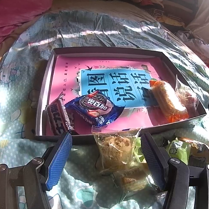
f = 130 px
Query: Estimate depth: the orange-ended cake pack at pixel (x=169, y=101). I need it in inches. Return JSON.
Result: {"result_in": 8.8}
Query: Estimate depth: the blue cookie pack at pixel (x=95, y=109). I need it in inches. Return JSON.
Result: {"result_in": 7.7}
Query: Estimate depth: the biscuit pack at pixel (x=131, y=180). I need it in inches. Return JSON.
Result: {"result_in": 5.7}
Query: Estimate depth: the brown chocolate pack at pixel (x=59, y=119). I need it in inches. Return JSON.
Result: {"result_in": 6.9}
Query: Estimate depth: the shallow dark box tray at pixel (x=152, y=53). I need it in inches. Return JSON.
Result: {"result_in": 13.4}
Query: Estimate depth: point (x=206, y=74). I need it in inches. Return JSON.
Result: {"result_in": 14.0}
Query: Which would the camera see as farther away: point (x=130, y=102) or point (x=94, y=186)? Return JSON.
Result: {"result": "point (x=130, y=102)"}
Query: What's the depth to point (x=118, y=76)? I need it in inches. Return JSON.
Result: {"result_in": 11.2}
